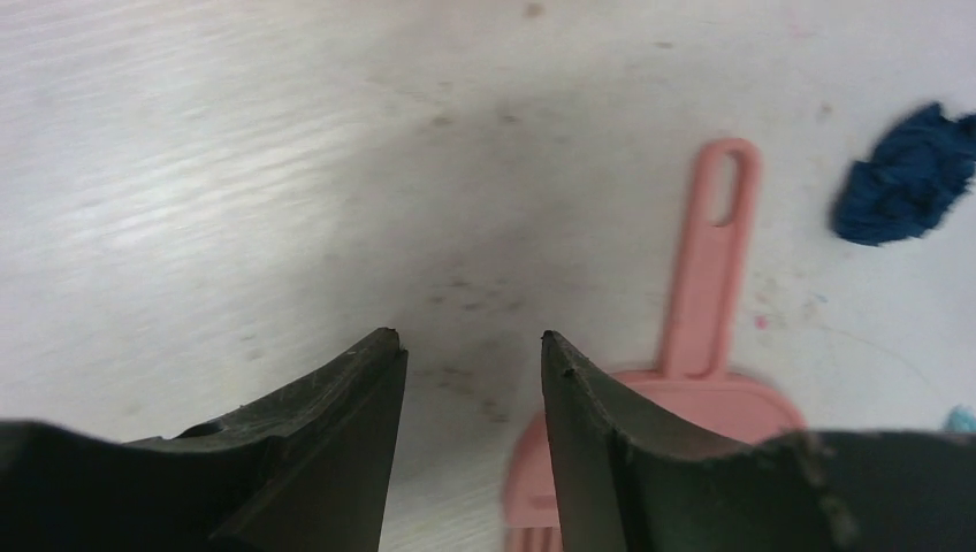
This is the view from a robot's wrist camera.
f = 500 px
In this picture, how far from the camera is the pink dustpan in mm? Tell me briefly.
Maybe 179 mm.
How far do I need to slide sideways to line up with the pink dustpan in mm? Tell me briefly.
91 mm right, roughly.
